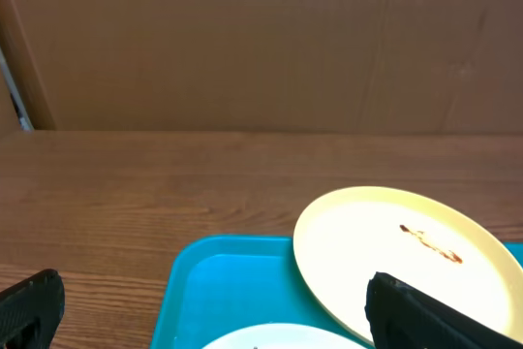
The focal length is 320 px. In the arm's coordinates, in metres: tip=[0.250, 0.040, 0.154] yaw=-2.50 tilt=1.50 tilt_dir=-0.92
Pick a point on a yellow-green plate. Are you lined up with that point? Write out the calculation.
Yellow-green plate: pixel (403, 257)
Going straight down, the gripper lands: below the image
Gap right in the image: about 0.174 m
Gap up in the image: about 0.154 m
Image right, in the arm's axes = (cos(yaw), sin(yaw)) = (cos(-2.50), sin(-2.50)) = (-0.801, -0.598)
Image up, in the arm's axes = (-sin(yaw), cos(yaw)) = (0.598, -0.801)
Move = gap right * image right + gap up * image up = 0.174 * (-0.801, -0.598) + 0.154 * (0.598, -0.801) = (-0.047, -0.227) m
Goal = tip + move = (0.250, 0.040) + (-0.047, -0.227) = (0.203, -0.187) m
Length of the move = sqrt((-0.047)^2 + (-0.227)^2) = 0.232 m
Lined up (within 0.02 m)? 0.232 >= 0.02, so no
